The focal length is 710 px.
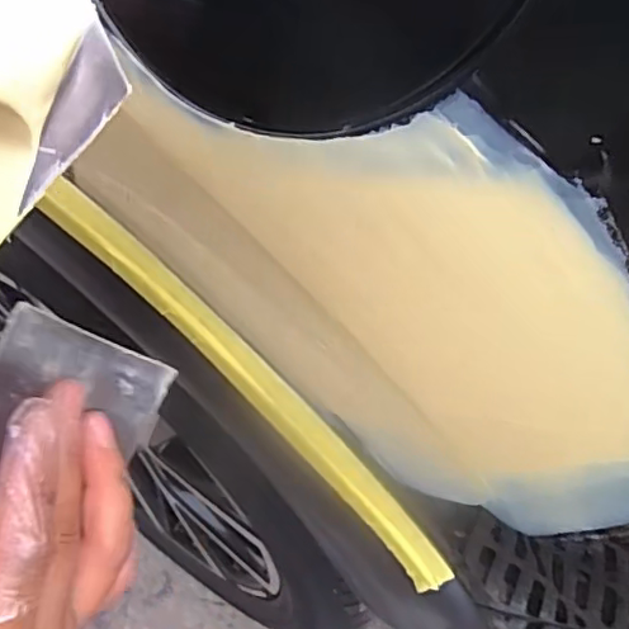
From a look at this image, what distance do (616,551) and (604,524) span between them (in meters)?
0.24

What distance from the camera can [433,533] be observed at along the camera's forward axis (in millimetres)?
368

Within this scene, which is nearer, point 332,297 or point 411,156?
point 411,156

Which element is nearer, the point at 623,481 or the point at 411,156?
the point at 411,156

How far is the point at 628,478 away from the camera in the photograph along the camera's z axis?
0.835ft

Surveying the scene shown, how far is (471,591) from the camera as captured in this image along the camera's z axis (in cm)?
38.0

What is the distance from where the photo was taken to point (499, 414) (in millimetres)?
260

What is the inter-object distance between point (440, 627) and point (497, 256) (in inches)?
11.29

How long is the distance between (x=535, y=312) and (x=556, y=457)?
0.212 feet

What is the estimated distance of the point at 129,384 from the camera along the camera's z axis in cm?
27.7

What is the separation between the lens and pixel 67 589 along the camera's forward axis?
24.5cm

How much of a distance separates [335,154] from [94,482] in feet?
0.48

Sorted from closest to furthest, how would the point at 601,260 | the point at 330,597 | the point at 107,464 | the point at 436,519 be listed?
the point at 601,260 → the point at 107,464 → the point at 436,519 → the point at 330,597

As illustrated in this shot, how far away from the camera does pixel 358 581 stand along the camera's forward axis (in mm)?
433

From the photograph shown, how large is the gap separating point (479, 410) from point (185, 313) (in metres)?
0.14

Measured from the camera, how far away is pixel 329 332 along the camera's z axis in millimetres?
281

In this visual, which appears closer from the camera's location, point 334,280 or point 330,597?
point 334,280

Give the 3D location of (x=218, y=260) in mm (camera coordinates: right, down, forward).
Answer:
(-40, -22, 296)

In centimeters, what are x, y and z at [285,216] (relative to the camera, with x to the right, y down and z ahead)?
(-1.0, -3.5, 25.6)

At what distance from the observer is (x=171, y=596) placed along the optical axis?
107.2 cm

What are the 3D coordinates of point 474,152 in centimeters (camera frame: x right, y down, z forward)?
(4.7, -4.8, 21.5)

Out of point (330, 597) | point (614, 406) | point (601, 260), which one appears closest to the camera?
point (601, 260)

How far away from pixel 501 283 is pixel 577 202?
0.04 m
